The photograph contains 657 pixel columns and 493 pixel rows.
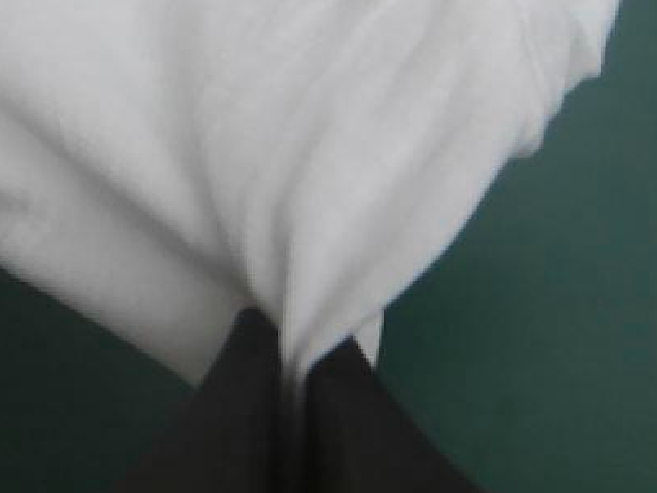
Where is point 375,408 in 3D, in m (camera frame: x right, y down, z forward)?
(0.005, 0.018, 0.092)

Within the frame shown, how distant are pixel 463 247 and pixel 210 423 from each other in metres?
0.122

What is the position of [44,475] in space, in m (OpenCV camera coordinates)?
(-0.069, 0.056, 0.202)

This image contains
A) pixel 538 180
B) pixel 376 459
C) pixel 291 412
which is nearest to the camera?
pixel 376 459

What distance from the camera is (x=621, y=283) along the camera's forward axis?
7.90 inches

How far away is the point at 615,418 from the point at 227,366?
134 millimetres

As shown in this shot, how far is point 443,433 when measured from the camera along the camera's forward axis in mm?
205

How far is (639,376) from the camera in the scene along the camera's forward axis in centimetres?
20.3

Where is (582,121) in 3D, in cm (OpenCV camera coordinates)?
(6.1, -3.0, 19.6)

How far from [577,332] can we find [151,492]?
0.486 feet

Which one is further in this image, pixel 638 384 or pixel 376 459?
pixel 638 384

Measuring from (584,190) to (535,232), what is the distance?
0.015 meters

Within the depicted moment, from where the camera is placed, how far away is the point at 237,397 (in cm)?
9.3

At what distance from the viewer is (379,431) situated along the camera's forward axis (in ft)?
0.289

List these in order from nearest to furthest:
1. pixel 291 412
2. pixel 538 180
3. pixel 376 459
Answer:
1. pixel 376 459
2. pixel 291 412
3. pixel 538 180

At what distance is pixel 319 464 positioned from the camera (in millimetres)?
88

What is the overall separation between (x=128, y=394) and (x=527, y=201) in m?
0.107

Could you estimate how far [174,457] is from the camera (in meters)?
0.081

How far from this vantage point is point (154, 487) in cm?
7.6

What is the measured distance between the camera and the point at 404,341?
20.3 cm

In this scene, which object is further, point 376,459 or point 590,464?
point 590,464

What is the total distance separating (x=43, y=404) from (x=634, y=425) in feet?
0.468

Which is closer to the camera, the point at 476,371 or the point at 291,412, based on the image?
the point at 291,412
